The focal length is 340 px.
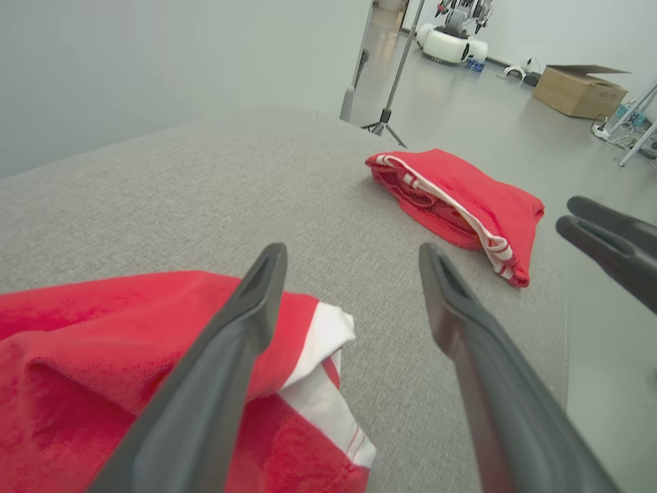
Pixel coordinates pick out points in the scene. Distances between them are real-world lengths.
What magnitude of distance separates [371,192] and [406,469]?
260 millimetres

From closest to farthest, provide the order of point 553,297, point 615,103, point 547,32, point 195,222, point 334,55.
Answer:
point 195,222 < point 553,297 < point 334,55 < point 615,103 < point 547,32

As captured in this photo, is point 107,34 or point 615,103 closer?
point 107,34

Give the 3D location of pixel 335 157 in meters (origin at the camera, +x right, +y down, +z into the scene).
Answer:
(0.008, -0.112, 0.413)

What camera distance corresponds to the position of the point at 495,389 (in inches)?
2.51

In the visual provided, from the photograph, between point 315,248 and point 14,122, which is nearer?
point 315,248

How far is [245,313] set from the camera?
8.0 centimetres

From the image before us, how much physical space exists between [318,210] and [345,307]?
0.368 ft

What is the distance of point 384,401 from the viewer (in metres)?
0.20

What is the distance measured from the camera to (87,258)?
22.1cm

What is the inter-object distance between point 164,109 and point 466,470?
2.411 ft

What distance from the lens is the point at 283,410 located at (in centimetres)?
14.1

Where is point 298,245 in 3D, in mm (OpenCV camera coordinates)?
(-25, -1, 275)

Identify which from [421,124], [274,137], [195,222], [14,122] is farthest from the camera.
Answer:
[421,124]

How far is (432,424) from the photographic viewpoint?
7.84 inches

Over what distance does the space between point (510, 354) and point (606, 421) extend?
2.660ft

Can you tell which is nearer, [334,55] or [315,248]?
[315,248]

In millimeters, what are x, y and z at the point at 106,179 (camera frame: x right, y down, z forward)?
(-196, -59, 293)

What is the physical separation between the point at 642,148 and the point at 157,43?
313.5cm

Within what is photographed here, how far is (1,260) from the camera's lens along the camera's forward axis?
0.679ft

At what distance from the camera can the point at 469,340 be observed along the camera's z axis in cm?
7.4

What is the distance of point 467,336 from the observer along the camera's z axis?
0.245 feet

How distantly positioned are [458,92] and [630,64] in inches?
70.45
